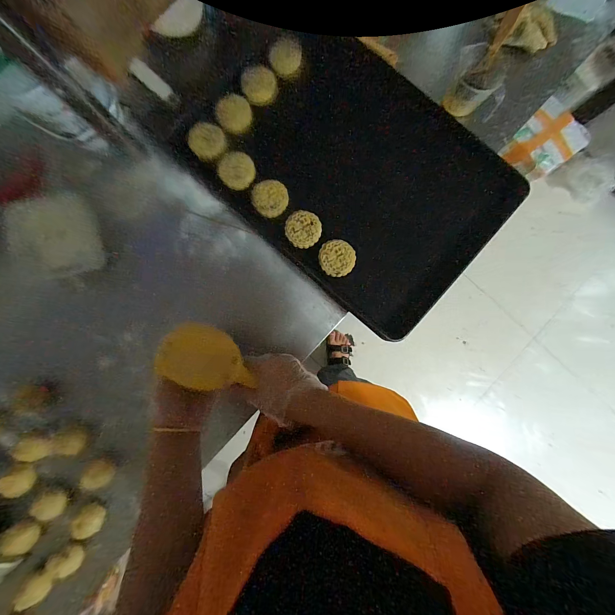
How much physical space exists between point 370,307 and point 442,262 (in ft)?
0.497

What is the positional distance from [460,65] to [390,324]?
530 mm

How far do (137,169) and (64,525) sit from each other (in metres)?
0.712

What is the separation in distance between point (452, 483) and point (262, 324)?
16.42 inches

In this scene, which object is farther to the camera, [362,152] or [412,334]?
[412,334]

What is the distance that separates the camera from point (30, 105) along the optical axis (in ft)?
1.591

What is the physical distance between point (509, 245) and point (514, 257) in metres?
0.101

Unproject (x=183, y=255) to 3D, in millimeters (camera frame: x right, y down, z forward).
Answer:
(-253, -106, 586)

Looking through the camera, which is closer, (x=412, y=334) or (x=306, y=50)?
(x=306, y=50)

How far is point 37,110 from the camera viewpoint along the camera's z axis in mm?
494

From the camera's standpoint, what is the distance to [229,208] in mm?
588

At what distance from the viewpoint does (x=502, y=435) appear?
4.765ft

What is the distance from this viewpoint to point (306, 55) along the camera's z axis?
53.7 centimetres

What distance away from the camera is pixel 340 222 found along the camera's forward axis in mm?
581

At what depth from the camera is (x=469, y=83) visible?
558 mm

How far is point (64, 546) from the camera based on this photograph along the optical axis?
1.868 feet

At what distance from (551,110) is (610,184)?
1.788 ft

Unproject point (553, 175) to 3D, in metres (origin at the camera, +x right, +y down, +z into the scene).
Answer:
(1.335, -0.717, 1.564)

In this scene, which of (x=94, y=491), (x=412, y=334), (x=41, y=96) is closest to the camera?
(x=41, y=96)

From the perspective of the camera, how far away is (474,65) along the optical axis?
55.1cm

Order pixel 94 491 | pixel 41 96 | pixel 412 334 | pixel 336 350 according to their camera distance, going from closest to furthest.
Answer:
pixel 41 96
pixel 94 491
pixel 336 350
pixel 412 334

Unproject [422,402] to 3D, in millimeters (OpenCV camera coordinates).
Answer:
(608, 505, 1531)

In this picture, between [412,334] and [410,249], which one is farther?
[412,334]
